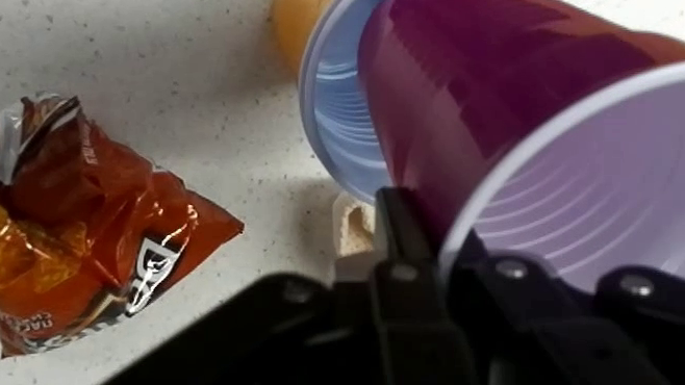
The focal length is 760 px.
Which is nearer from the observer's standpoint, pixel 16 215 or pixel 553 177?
pixel 553 177

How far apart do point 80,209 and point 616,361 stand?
24.1 cm

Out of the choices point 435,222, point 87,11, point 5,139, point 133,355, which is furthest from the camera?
point 133,355

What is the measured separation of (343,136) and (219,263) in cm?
16.5

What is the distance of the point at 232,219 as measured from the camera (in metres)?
0.372

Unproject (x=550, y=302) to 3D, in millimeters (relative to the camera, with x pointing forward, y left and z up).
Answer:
(121, -32, -17)

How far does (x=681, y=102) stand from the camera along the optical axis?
7.56 inches

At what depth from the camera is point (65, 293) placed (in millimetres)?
297

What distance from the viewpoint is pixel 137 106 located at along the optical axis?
35.4cm

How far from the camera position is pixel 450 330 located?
107mm

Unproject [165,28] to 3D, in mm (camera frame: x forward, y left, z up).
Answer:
(343, 82, 76)

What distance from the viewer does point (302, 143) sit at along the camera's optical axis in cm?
39.0

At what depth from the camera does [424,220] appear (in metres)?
0.158

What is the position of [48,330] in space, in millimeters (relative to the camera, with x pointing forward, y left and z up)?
(312, 123, -58)

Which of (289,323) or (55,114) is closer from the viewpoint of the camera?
(289,323)

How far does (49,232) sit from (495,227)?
0.574 ft

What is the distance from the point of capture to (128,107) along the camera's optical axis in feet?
1.159

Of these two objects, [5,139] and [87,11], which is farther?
[87,11]

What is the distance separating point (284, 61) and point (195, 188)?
0.258 feet

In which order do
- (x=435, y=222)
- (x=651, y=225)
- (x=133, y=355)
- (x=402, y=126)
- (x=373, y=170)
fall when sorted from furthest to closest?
(x=133, y=355) > (x=373, y=170) > (x=651, y=225) > (x=402, y=126) > (x=435, y=222)

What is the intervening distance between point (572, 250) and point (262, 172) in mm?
206

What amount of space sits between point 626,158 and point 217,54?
20.8 centimetres

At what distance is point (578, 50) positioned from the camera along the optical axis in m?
0.147
